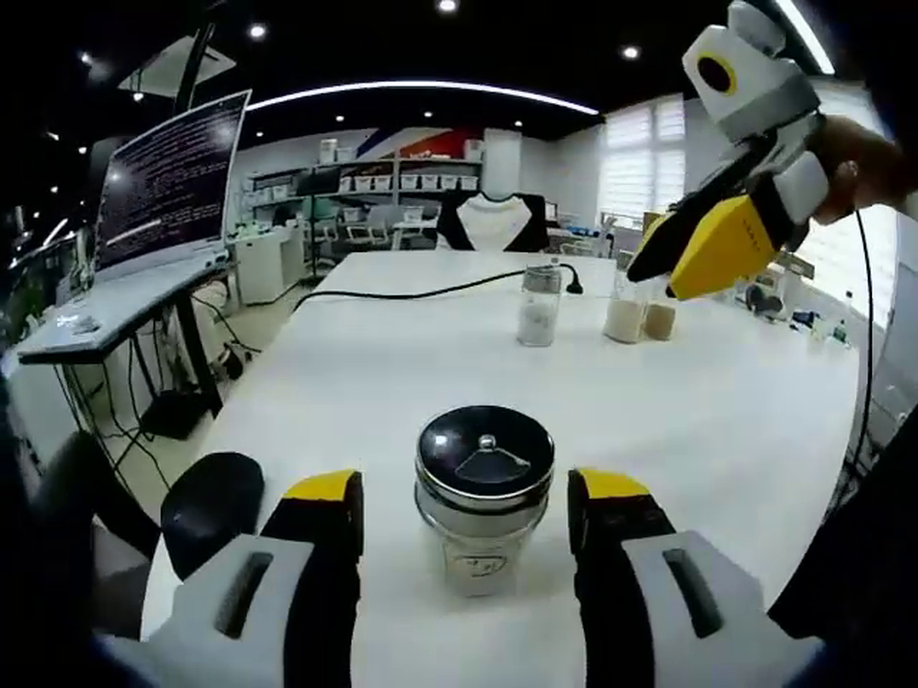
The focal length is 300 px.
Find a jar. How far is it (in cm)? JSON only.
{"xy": [485, 457], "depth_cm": 8.2}
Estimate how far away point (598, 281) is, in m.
0.759
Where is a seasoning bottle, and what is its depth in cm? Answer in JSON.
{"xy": [540, 278], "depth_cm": 32.9}
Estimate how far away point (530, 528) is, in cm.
8.2
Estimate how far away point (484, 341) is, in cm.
36.6
